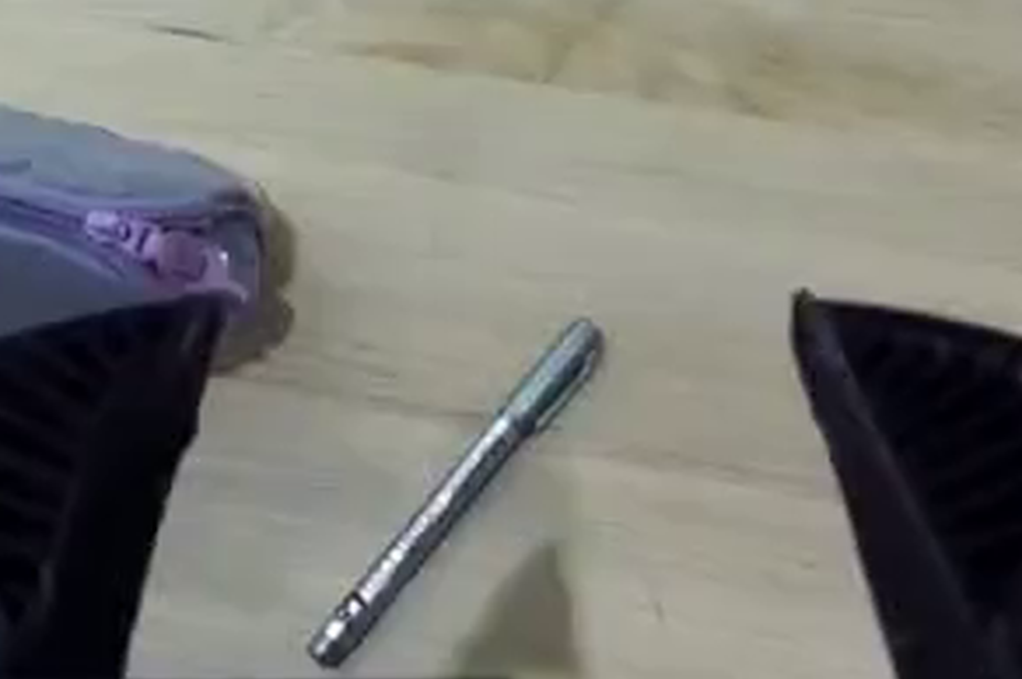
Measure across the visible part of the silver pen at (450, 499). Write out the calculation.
Physical span ≈ 14.1 cm
Endpoints: (315, 658), (597, 329)
Span in pixels = √((597 - 315)² + (658 - 329)²) = 433 px
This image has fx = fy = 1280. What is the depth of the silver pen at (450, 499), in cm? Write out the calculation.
Depth = focal length · physical span / span in pixels = 1280 · 14.1 / 433 = 41.7 cm
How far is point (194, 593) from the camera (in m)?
0.429
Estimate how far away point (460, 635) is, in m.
0.414
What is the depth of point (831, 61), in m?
0.484
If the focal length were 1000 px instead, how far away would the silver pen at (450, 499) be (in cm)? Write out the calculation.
Depth = focal length · physical span / span in pixels = 1000 · 14.1 / 433 = 32.6 cm
